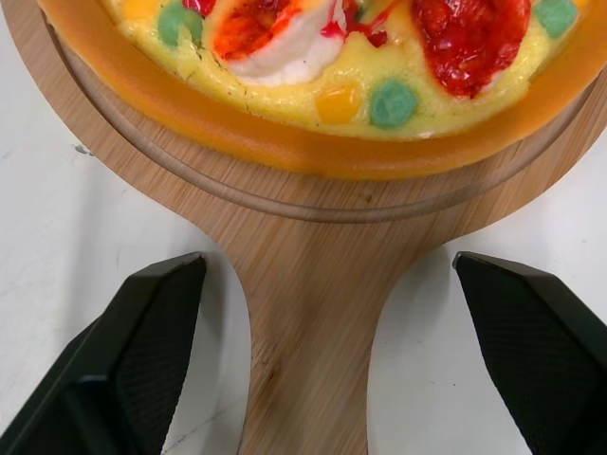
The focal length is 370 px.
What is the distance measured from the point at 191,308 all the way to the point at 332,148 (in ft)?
0.161

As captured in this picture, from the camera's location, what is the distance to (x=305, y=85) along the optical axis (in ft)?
0.279

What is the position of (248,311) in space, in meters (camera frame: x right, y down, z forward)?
(-0.012, 0.020, 0.094)

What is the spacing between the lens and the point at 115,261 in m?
0.106

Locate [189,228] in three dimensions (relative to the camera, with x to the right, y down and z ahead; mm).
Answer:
(-31, -1, 105)

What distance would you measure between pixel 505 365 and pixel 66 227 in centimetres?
11.8

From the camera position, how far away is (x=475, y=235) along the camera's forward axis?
0.368ft

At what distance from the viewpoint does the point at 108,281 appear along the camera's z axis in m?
0.105

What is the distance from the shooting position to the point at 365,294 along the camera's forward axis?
96 mm

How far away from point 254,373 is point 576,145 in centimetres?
11.1

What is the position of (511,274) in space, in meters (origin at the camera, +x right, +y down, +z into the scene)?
(0.044, 0.009, 0.076)

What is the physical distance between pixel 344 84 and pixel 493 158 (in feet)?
0.162

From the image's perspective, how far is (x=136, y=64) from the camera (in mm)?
85

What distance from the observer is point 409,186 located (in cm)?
10.0

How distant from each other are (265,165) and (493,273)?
2.36 inches

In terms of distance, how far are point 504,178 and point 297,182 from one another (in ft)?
0.194

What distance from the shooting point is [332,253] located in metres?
0.094

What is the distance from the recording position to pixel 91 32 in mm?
85
